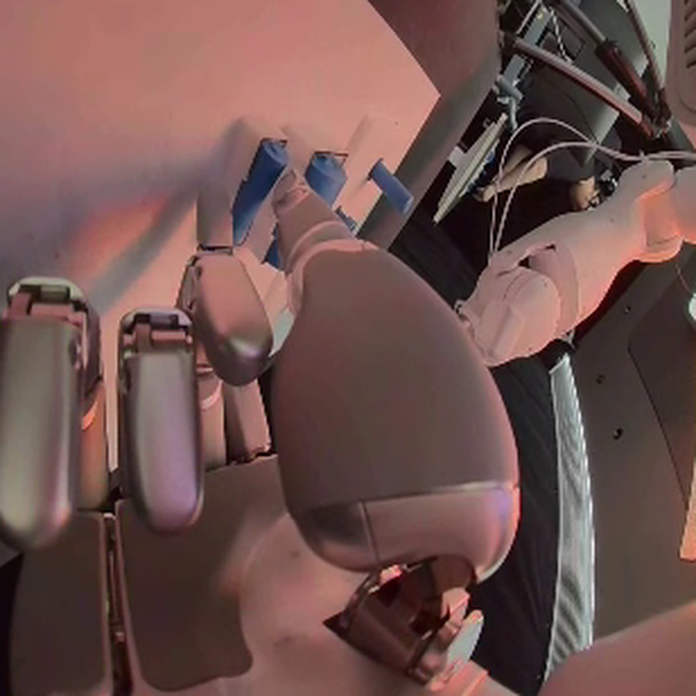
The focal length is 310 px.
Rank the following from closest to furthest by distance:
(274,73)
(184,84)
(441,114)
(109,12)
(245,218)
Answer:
(109,12)
(184,84)
(274,73)
(245,218)
(441,114)

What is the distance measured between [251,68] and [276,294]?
0.647 feet

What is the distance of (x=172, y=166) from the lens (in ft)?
0.301

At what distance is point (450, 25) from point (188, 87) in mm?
243

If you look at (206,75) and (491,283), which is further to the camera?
(491,283)

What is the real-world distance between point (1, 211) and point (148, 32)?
62mm

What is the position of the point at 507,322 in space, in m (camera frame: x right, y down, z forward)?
(0.192, -0.018, 0.349)

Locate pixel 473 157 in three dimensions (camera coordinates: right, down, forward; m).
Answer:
(0.704, -0.764, 1.444)

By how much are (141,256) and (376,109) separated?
176 millimetres

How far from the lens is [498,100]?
1.178 m

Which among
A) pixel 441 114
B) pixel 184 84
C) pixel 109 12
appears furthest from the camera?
pixel 441 114

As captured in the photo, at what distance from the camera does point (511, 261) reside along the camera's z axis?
37.3 cm

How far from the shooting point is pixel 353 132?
0.187 meters

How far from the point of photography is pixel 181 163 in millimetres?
95

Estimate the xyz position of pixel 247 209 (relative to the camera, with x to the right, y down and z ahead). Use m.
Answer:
(-0.047, -0.053, 0.131)

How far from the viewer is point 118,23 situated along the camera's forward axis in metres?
0.043

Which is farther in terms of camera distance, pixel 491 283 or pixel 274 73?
pixel 491 283

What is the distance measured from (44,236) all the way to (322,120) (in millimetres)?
145

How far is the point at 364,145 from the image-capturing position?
0.702 ft

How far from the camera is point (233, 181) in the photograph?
5.02 inches

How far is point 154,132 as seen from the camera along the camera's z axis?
7.6 centimetres

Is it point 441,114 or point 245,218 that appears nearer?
point 245,218
